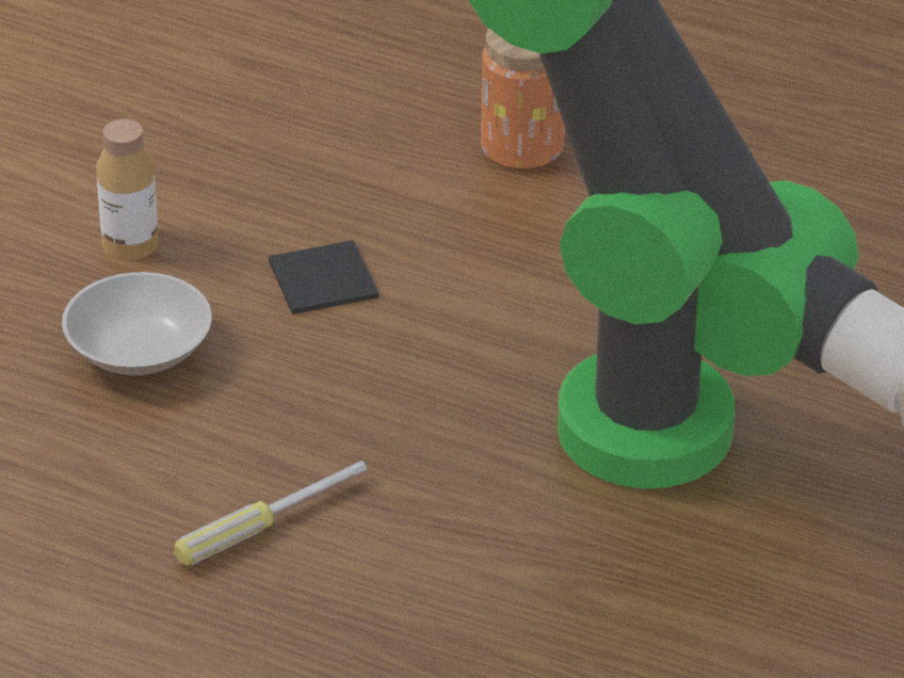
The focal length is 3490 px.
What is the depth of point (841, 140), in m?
2.816
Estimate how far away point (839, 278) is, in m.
2.413
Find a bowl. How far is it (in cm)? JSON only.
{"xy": [137, 322], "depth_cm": 262.6}
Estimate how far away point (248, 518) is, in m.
2.437
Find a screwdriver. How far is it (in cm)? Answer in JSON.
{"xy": [251, 520], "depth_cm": 243.9}
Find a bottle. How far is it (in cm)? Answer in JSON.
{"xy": [126, 192], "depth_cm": 264.9}
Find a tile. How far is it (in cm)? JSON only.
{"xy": [323, 277], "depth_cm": 266.8}
